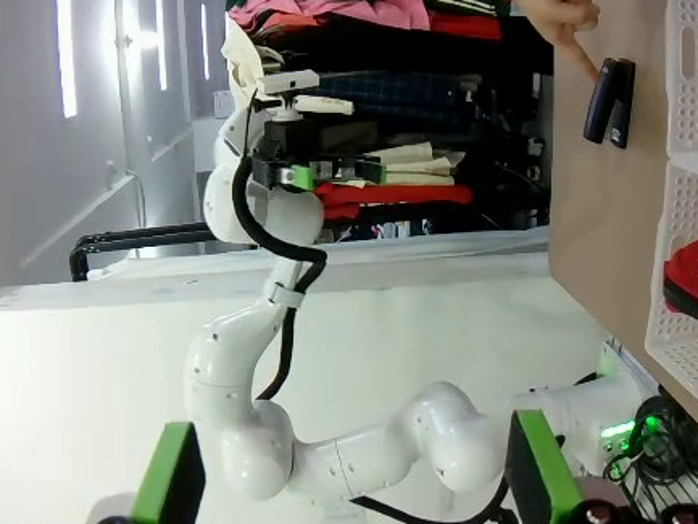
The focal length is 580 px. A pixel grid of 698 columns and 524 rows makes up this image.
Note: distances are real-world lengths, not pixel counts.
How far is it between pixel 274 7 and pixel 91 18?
197.5 centimetres

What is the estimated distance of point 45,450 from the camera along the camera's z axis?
186.6 centimetres

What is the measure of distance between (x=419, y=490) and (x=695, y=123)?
1.705m

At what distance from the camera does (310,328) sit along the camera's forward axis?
6.288 ft

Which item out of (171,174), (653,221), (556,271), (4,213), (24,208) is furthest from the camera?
(171,174)

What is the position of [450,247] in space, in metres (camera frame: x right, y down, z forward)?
(0.410, -0.059, 2.338)

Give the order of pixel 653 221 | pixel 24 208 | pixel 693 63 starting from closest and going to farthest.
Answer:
pixel 693 63 → pixel 653 221 → pixel 24 208

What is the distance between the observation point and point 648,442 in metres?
0.851

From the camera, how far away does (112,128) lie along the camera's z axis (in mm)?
3433

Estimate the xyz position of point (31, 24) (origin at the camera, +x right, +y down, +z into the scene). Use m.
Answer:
(-1.432, -1.069, 2.217)

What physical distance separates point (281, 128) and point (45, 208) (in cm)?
218.7

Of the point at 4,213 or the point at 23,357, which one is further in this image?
the point at 4,213

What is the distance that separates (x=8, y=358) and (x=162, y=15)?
12.272 ft

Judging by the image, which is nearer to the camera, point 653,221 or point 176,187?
point 653,221

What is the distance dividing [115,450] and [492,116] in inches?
93.00

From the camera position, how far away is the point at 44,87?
7.874ft

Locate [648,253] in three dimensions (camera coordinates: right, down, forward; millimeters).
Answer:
(385, -10, 684)

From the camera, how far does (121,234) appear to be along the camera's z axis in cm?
211.9

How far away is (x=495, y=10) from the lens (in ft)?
5.470

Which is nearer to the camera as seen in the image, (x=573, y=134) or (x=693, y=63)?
(x=693, y=63)

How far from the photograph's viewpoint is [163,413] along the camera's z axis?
1.840 m

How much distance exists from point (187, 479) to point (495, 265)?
205.8cm

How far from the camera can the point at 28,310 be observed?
1.701 meters
